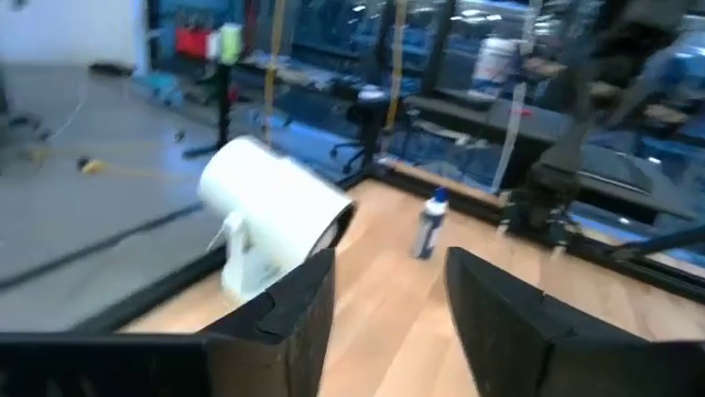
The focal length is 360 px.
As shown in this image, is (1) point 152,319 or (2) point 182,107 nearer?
(1) point 152,319

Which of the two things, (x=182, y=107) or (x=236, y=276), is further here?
(x=182, y=107)

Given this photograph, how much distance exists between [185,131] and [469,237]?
122.65 inches

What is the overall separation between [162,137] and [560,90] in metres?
3.284

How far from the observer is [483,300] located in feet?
0.248

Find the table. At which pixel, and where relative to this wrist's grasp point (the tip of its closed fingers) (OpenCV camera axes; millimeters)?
(386, 319), offset (27, 123, 327)

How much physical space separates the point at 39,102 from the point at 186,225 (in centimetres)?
228.1

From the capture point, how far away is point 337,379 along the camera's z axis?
1.144ft

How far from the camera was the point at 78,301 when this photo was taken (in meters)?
1.475

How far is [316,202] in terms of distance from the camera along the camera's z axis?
36.2 cm

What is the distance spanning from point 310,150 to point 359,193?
82.13 inches

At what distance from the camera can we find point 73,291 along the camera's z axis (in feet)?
4.950

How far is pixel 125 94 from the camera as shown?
3.726 m

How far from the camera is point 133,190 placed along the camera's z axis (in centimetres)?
226.8

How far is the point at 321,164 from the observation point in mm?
2604

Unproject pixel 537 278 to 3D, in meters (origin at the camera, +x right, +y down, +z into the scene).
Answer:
(0.300, 0.125, 0.586)

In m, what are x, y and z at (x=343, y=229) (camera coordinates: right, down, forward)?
(-0.015, 0.033, 0.432)

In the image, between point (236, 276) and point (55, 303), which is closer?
point (236, 276)
